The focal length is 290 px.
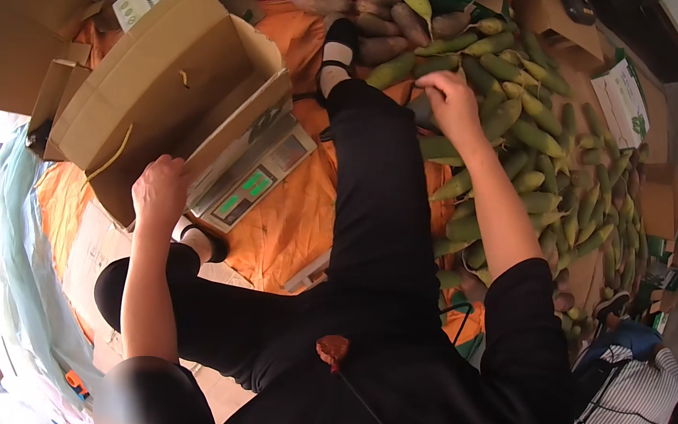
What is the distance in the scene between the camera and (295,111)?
71.6 cm

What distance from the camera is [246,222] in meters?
0.746

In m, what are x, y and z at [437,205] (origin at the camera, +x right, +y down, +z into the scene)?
(0.284, -0.017, 0.800)

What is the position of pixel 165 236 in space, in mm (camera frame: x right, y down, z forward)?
(-215, 32, 311)

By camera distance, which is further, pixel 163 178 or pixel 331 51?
pixel 331 51

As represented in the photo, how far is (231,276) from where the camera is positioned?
0.757 metres

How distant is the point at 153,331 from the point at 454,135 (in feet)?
1.512

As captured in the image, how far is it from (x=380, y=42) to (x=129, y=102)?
629 mm

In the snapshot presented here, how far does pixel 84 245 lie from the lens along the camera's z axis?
2.266ft

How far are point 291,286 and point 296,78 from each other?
0.570m

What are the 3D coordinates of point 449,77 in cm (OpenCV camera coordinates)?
(16.2, -19.0, 35.8)

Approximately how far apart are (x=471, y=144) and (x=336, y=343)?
297 millimetres

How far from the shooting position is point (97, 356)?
29.08 inches

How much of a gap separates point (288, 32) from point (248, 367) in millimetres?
798

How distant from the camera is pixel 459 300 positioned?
0.812m

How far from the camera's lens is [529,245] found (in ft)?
0.965

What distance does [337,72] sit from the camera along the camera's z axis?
60.3 centimetres

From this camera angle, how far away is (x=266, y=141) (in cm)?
62.0

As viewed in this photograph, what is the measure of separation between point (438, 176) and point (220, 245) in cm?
62.8

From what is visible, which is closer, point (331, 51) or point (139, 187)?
point (139, 187)
